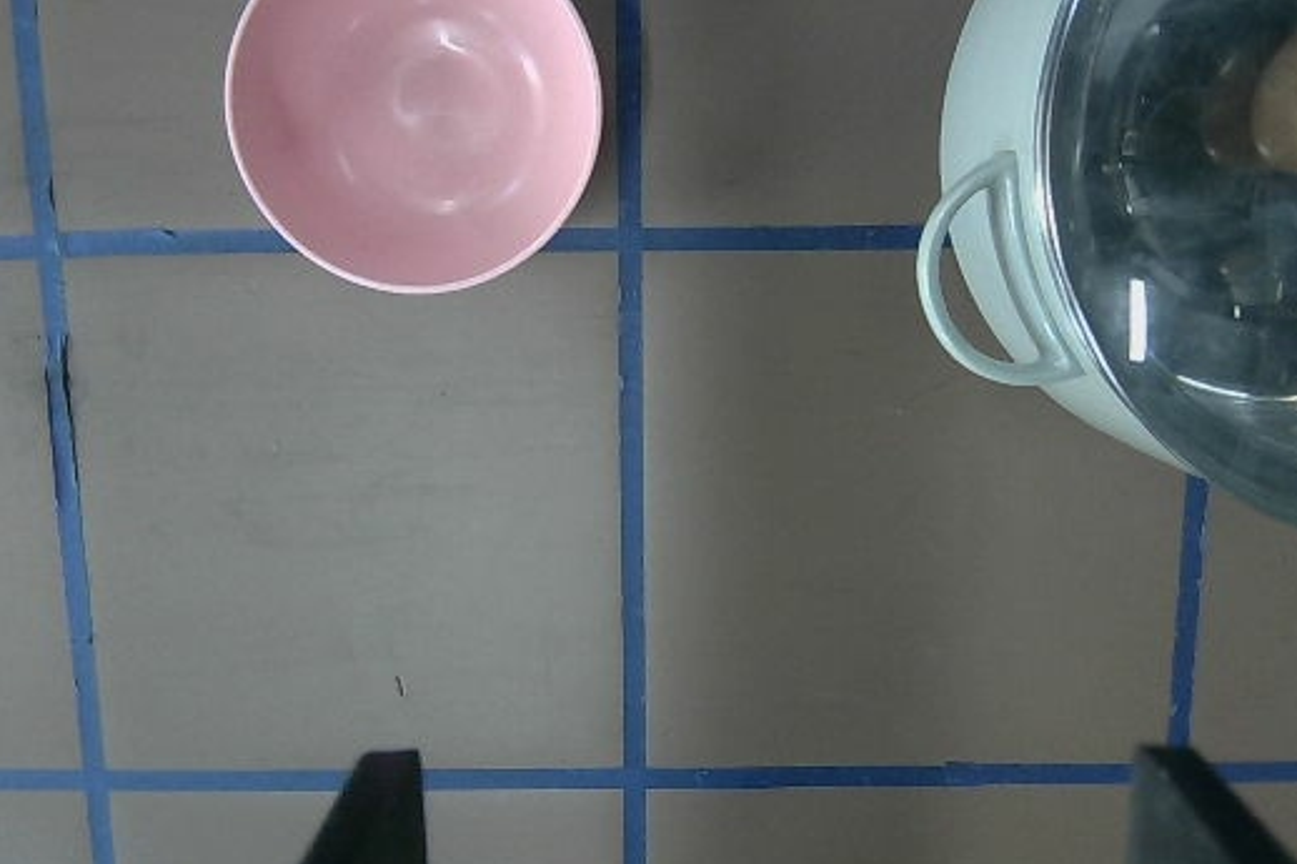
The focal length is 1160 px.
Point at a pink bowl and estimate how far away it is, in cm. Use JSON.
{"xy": [414, 81], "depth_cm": 45.7}
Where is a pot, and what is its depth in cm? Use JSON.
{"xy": [1205, 211], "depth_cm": 43.1}
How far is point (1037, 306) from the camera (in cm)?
36.1
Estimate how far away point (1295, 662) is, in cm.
50.4
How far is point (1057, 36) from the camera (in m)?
0.339
